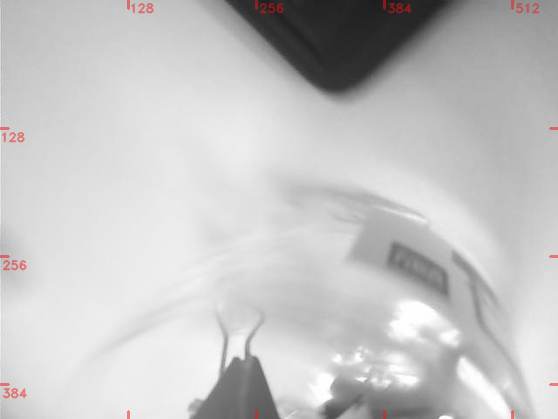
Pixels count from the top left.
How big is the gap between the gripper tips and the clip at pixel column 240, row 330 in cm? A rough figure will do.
The clip at pixel column 240, row 330 is 5 cm away.
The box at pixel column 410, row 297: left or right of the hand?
For the box at pixel column 410, row 297, it's right.
